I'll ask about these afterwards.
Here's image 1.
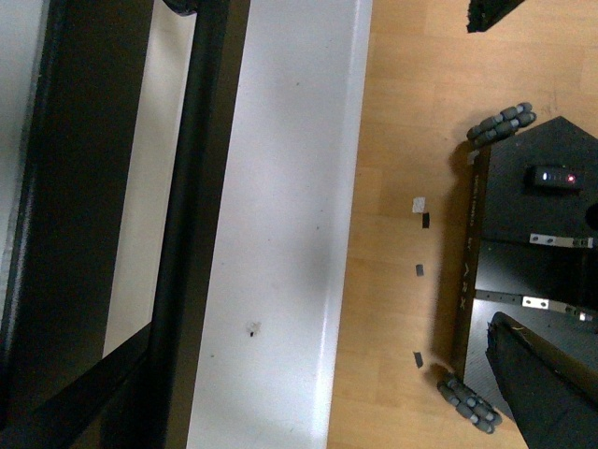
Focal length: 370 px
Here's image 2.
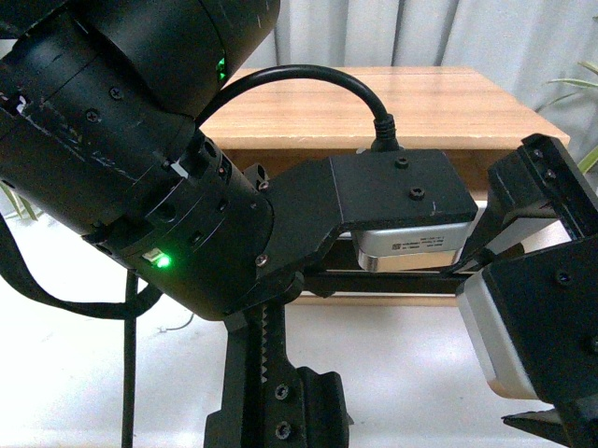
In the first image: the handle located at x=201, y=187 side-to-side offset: Left by 2.9 cm.
